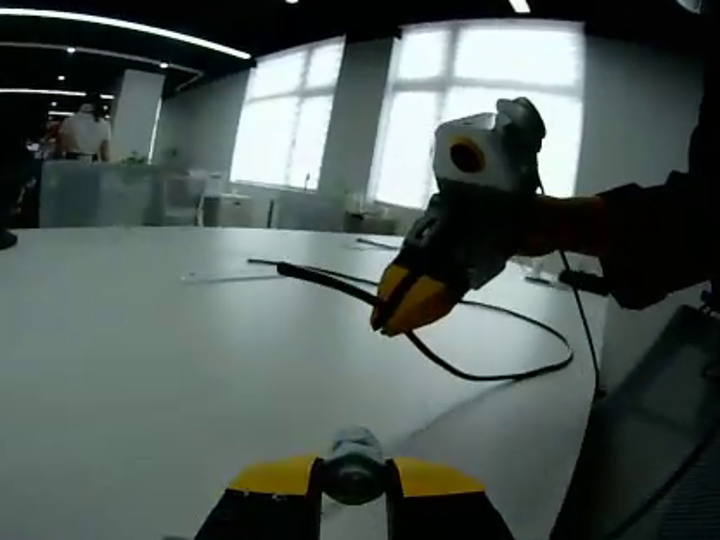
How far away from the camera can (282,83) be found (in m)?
4.086

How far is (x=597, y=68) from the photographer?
1919 millimetres

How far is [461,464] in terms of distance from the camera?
9.55 inches

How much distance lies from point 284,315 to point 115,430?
31.8cm

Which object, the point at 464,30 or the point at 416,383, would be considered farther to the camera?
the point at 464,30

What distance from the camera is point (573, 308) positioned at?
3.197 ft

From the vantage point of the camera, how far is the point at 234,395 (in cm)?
28.4

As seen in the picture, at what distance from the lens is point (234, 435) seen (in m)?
0.234

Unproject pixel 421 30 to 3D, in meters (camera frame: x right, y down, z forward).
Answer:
(0.578, -2.254, 2.875)

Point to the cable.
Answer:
(487, 378)

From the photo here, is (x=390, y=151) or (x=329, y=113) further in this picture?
(x=329, y=113)

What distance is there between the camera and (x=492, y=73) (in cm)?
248.0

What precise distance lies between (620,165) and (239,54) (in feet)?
15.575

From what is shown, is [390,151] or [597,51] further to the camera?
[390,151]

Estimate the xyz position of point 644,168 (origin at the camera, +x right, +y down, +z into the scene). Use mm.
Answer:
(1841, -692, 1786)

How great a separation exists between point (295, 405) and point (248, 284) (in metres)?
0.369

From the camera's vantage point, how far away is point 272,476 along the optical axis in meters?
0.086

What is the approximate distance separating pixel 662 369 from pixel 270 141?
4.479 meters
